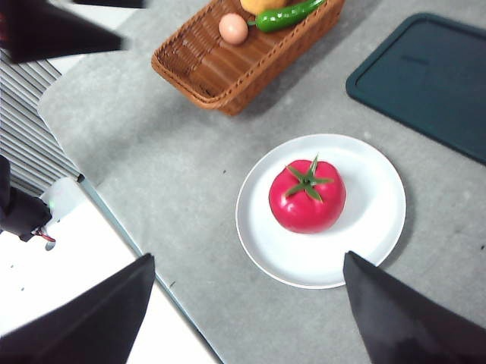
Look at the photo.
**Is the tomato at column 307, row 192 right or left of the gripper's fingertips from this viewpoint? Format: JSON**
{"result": "right"}

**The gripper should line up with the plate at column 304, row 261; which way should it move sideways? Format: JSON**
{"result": "right"}

